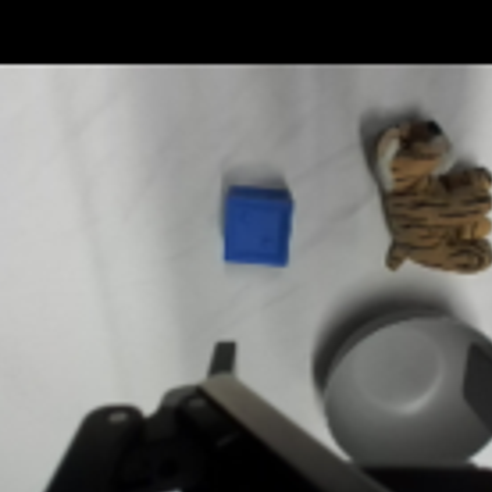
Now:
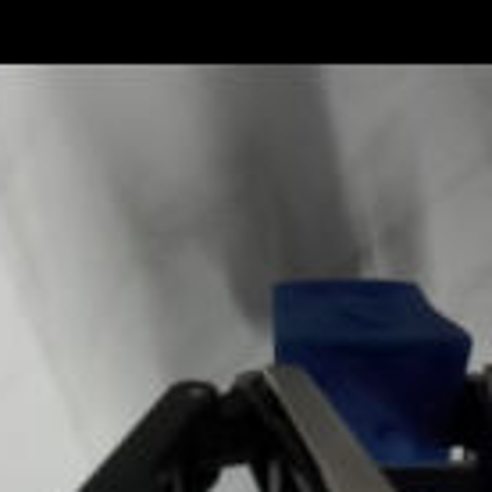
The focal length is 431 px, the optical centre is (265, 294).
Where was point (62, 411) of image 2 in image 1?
[100, 255]
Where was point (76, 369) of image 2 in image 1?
[113, 230]
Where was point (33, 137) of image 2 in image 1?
[113, 97]
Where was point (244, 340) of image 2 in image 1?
[209, 228]
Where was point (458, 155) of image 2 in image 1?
[333, 144]
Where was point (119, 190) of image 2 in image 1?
[154, 133]
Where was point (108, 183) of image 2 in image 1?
[149, 128]
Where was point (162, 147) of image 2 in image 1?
[180, 114]
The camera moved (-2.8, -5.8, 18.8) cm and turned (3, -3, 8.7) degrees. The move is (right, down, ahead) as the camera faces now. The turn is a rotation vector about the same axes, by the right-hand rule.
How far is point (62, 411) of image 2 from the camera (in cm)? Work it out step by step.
Same point in image 1: (100, 255)
Lens distortion: small
Corrected for the turn = (100, 255) rotated by (-3, 3, -8.7) degrees = (123, 301)
Parallax in y = 301 - 411 = -110 px
Pixels from centre = 301 - 294 = 7 px
Depth = (focal length * move down - pixels from centre * move ahead) / parallax = (431 * (-5.8) - 7 * 18.8) / (-110) = (-2499.8 - 131.6) / (-110) = -2631.4 / (-110) = 23.9 cm
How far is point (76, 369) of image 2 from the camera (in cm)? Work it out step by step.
Same point in image 1: (113, 230)
Lens distortion: small
Corrected for the turn = (113, 230) rotated by (-3, 3, -8.7) degrees = (133, 275)
Parallax in y = 275 - 369 = -94 px
Pixels from centre = 275 - 294 = -19 px
Depth = (focal length * move down - pixels from centre * move ahead) / parallax = (431 * (-5.8) - (-19) * 18.8) / (-94) = (-2499.8 - (-357.2)) / (-94) = -2142.6 / (-94) = 22.8 cm
